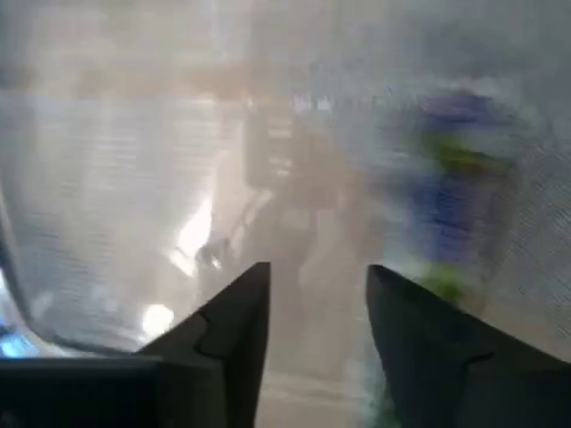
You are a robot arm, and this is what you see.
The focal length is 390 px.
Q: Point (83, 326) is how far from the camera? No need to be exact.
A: Somewhere near 286 mm.
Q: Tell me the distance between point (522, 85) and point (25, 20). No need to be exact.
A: My estimate is 262 mm.
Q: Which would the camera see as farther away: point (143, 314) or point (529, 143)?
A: Probably point (143, 314).
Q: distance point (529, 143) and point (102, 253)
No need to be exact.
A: About 250 mm apart.
